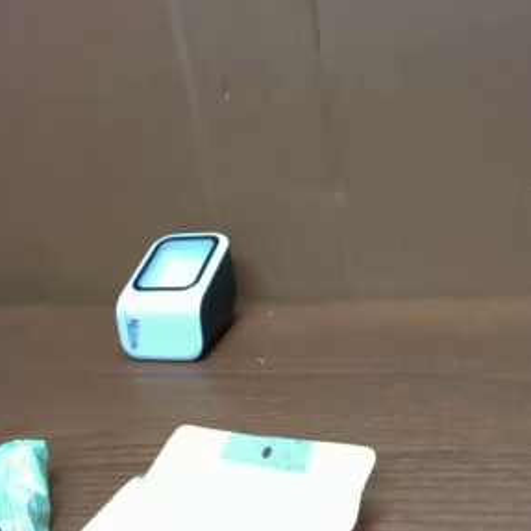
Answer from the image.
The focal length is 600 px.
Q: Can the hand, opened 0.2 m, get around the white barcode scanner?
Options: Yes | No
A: Yes
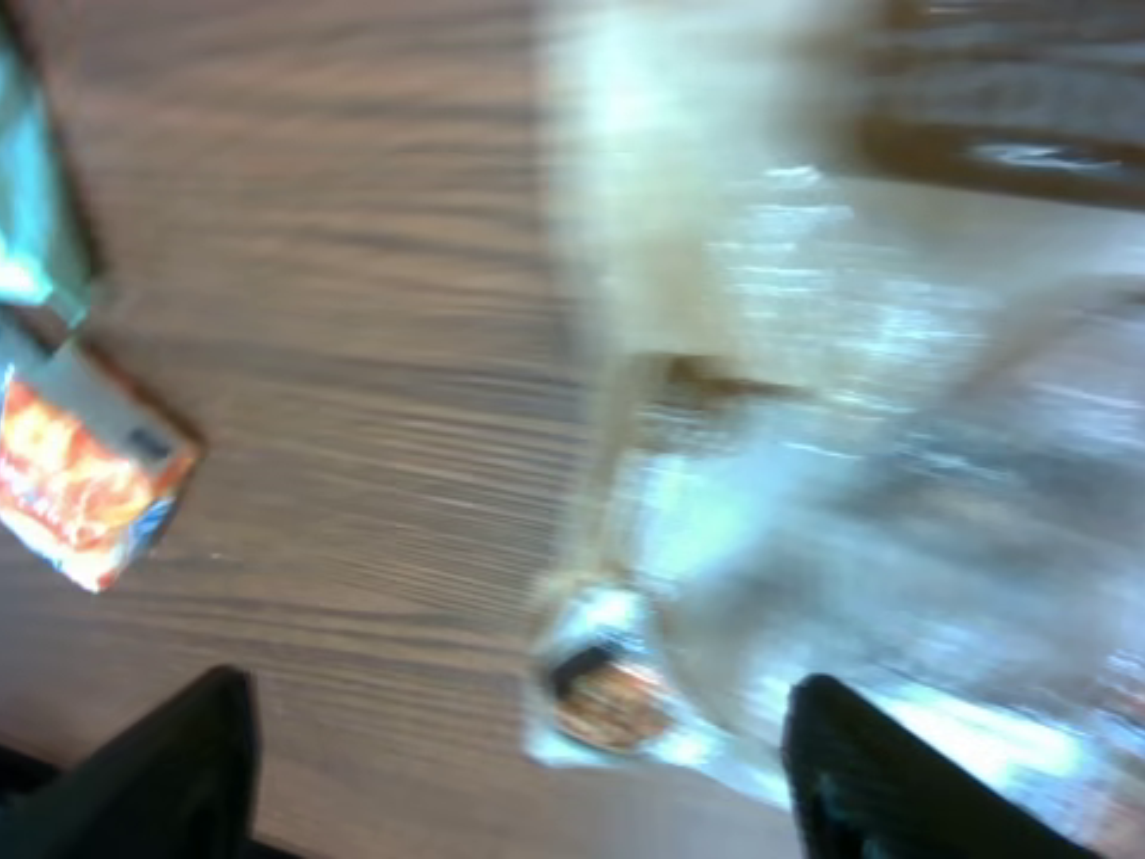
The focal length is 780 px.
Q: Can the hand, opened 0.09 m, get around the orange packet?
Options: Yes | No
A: Yes
